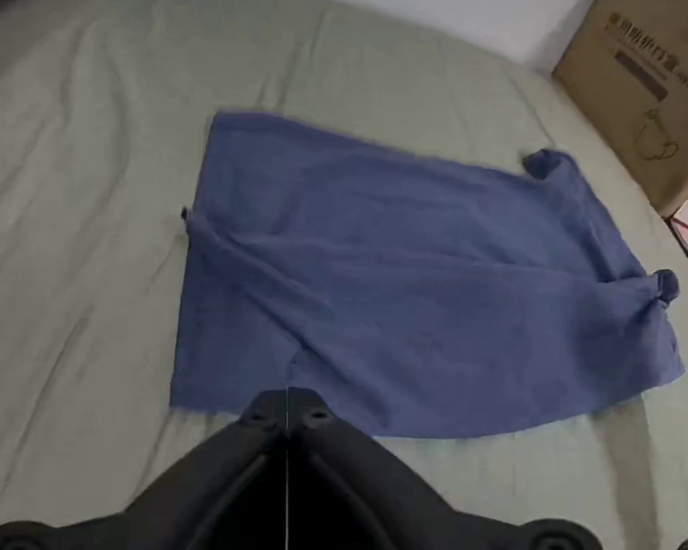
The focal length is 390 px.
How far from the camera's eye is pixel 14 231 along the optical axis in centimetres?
23.3

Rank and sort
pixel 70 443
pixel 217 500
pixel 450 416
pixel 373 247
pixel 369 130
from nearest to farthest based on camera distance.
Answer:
pixel 217 500, pixel 70 443, pixel 450 416, pixel 373 247, pixel 369 130

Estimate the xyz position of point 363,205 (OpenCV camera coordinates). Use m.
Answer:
(0.020, -0.068, 0.379)

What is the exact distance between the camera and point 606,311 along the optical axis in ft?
1.333

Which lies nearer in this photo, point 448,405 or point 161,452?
point 161,452

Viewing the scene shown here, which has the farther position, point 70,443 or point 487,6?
point 487,6

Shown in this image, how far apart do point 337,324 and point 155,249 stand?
150 mm

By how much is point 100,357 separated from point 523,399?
332 millimetres

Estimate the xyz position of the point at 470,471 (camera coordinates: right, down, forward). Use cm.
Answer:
(9.7, 14.7, 26.4)

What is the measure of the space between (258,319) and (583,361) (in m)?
0.332

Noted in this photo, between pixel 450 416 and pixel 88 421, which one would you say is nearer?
pixel 88 421

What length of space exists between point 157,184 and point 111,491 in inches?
9.77

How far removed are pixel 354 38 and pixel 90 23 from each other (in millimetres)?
478

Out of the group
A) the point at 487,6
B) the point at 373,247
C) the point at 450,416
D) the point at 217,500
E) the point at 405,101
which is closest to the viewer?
the point at 217,500

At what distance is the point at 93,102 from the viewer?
0.340 metres

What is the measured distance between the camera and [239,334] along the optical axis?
0.862ft

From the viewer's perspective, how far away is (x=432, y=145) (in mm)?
492

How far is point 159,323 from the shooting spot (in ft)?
0.806

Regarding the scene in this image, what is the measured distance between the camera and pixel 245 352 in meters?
0.258

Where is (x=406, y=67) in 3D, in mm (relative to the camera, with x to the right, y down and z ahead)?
(123, -368, 637)

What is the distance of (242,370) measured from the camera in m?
0.250

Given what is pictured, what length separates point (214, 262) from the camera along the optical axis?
287 millimetres

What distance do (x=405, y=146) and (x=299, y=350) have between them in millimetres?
307
